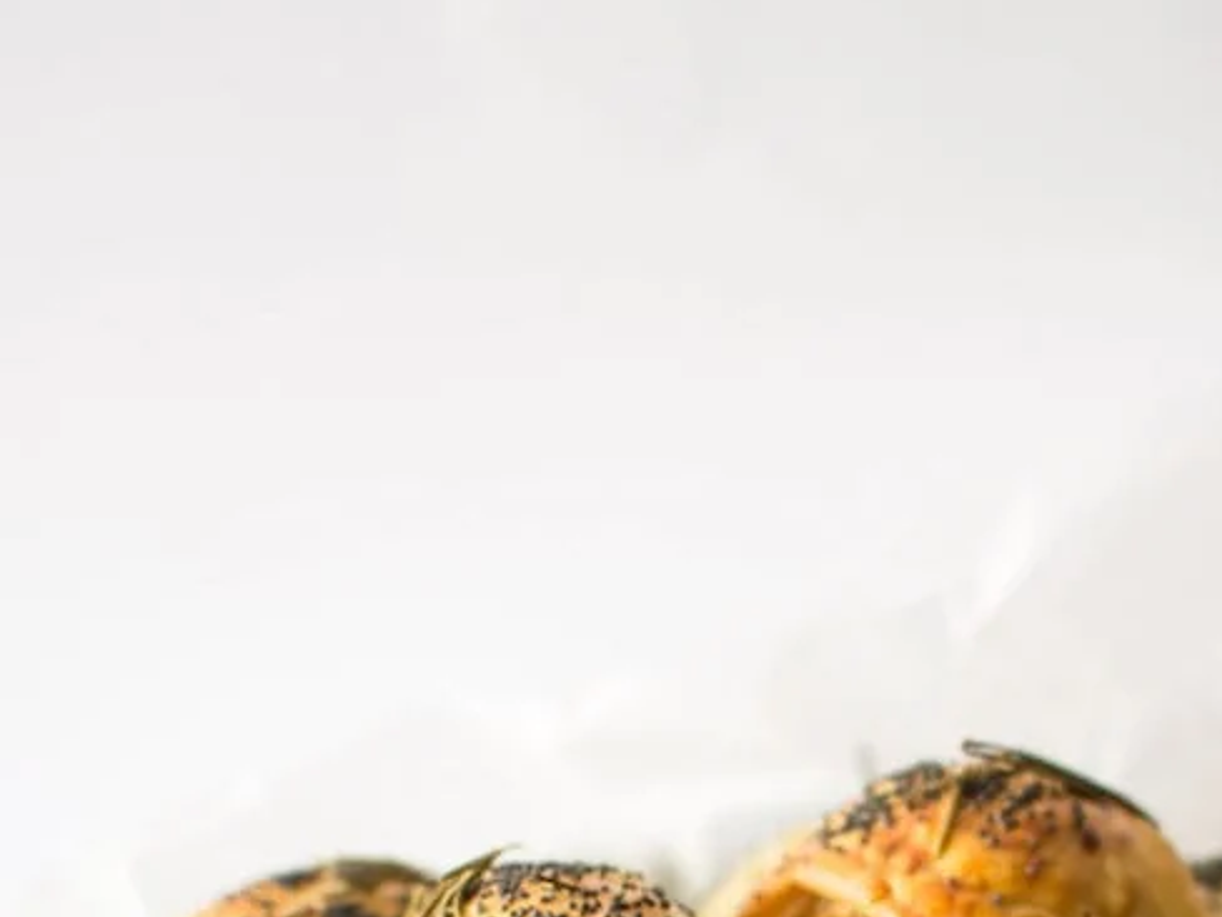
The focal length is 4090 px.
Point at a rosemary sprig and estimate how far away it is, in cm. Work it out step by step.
Location: (1055, 775)
Edges: (962, 740), (1158, 825)
Apparent size = √((1158 - 962)² + (825 - 740)²) = 214 px
Real size ≈ 2.5 cm
Depth = focal length · real size / apparent size = 4090 · 2.5 / 214 = 47.8 cm
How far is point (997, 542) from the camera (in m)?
0.623
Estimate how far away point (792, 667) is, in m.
0.611
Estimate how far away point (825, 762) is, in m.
0.605
